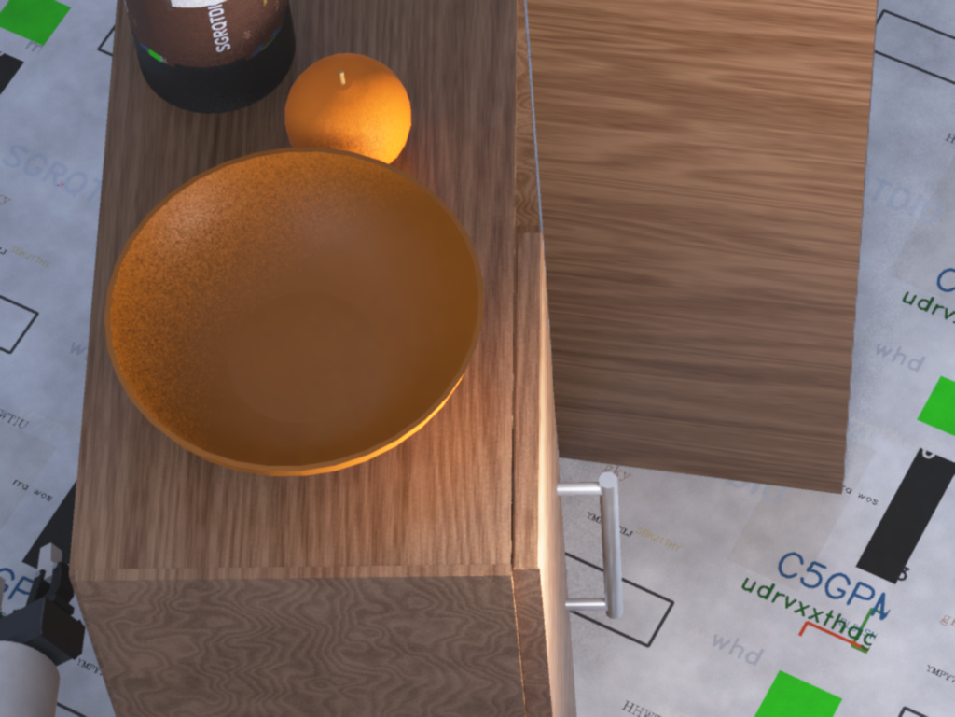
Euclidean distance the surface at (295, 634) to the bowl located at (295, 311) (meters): 0.17
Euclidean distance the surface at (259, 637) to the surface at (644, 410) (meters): 0.65
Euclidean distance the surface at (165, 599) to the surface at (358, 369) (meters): 0.16
